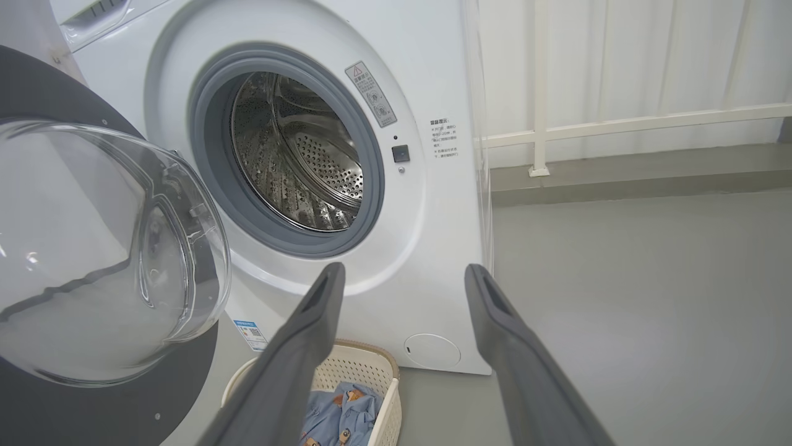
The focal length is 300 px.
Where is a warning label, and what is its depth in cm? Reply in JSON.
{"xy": [359, 73], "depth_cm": 35.4}
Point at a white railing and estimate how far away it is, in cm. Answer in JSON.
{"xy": [529, 135], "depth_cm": 105.3}
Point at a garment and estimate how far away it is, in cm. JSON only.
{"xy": [342, 412], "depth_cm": 48.7}
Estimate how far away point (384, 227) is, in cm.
46.2
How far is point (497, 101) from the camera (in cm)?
105.9
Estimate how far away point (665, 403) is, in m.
0.46
